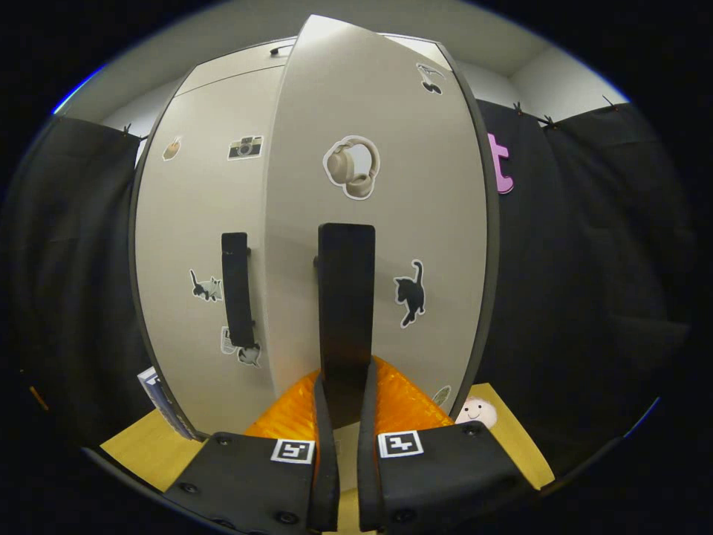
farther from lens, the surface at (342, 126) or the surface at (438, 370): The surface at (438, 370)
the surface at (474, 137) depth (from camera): 164mm
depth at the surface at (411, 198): 160mm
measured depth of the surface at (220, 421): 175mm
